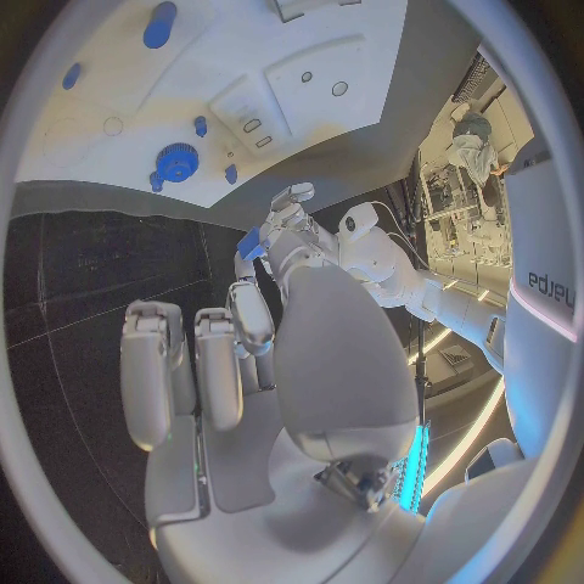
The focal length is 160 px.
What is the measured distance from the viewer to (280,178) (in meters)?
0.335

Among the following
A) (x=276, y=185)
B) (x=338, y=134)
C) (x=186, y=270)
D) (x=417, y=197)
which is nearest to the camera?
(x=338, y=134)

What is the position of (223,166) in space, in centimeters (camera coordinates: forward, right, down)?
(23.4, -10.6, -17.1)

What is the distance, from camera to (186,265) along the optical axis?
0.754m

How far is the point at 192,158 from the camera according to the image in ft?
0.569

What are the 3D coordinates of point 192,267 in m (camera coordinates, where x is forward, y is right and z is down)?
(0.786, -0.496, -0.108)

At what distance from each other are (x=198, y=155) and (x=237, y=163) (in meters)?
0.072

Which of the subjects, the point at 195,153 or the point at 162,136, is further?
the point at 195,153

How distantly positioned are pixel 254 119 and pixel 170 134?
4.19 inches

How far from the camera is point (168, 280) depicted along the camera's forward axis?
0.658 metres

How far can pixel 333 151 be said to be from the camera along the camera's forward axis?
0.283 m

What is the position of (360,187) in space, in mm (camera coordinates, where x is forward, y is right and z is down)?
(506, 267, -299)

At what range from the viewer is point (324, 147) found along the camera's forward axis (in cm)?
26.5

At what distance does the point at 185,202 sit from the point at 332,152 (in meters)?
0.313

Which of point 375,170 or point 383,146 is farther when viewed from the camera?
point 375,170

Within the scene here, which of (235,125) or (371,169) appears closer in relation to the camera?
(235,125)

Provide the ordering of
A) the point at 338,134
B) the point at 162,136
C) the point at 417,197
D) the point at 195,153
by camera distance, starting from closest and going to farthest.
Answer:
the point at 162,136 < the point at 195,153 < the point at 338,134 < the point at 417,197

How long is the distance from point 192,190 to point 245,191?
0.120 metres

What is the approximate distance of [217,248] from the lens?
0.888 meters

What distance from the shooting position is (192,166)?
183 mm

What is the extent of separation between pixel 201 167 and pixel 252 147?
0.282ft

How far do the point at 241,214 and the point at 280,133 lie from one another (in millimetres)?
273

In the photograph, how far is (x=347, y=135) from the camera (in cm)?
23.8
